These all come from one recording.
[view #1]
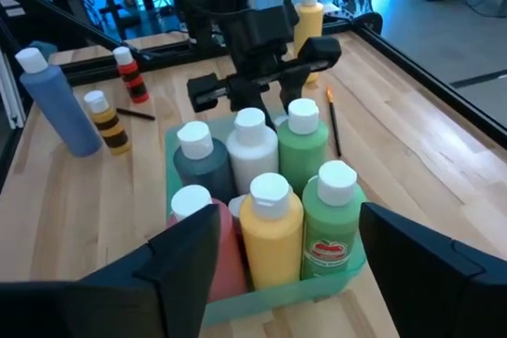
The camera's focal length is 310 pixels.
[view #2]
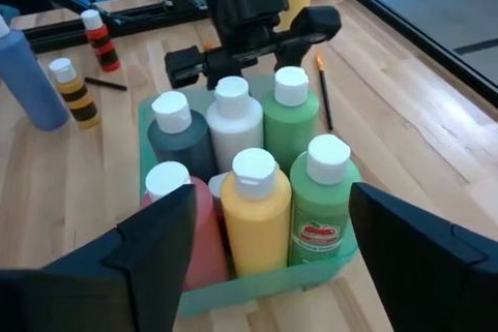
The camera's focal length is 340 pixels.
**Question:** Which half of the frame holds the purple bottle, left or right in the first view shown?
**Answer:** left

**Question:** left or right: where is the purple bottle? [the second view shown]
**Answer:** left

